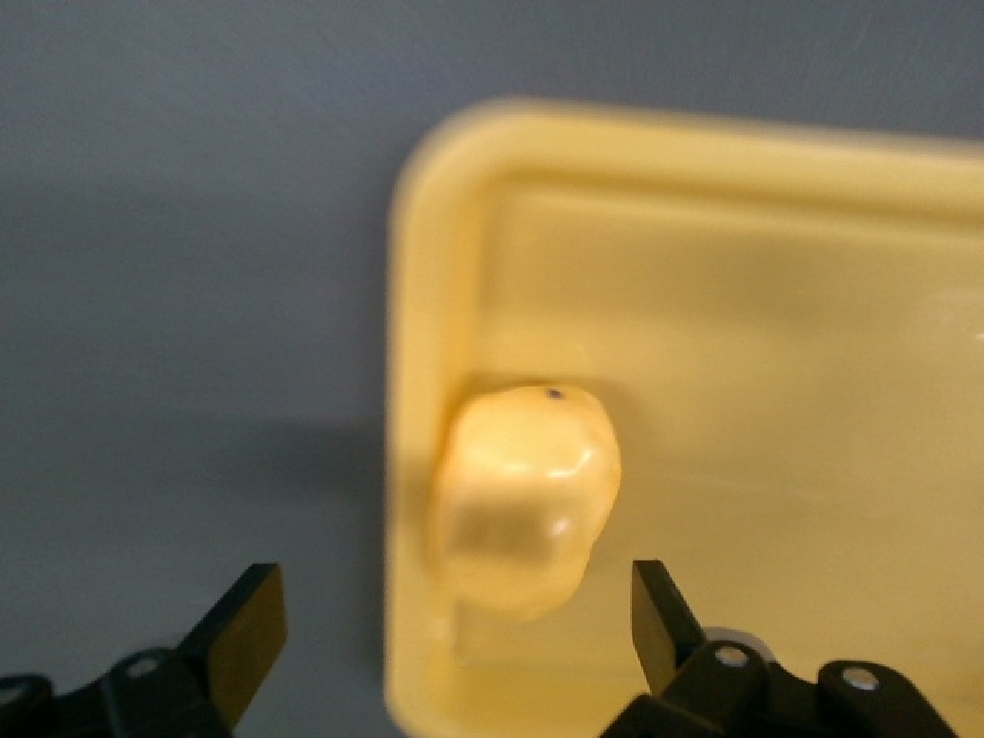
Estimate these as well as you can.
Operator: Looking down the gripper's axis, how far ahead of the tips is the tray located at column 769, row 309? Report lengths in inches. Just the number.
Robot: 2.3
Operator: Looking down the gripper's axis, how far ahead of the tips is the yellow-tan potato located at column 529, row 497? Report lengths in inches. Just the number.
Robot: 1.2
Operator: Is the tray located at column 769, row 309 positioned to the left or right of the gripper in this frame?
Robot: right
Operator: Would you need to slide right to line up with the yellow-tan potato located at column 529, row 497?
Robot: yes
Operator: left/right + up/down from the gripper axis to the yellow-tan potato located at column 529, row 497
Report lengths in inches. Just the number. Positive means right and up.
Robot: [0.8, 0.8]
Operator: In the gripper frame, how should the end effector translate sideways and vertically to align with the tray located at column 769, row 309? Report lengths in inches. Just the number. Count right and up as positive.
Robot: [4.3, 3.2]
